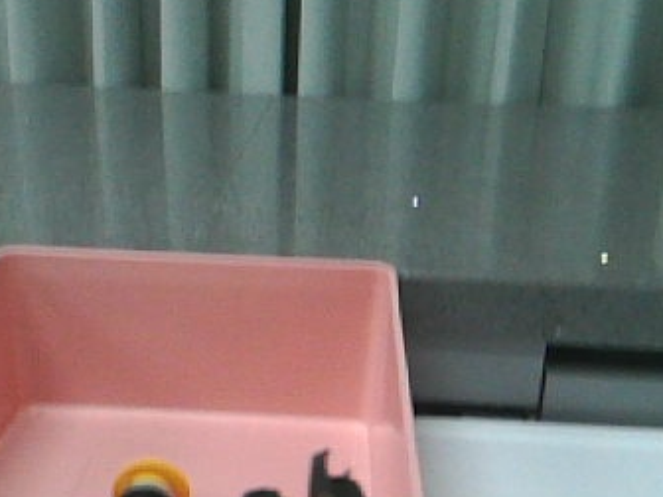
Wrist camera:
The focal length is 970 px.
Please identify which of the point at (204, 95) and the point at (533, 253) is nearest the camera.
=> the point at (533, 253)
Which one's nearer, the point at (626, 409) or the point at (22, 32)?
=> the point at (626, 409)
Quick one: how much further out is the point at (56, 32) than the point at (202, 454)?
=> 62.9 cm
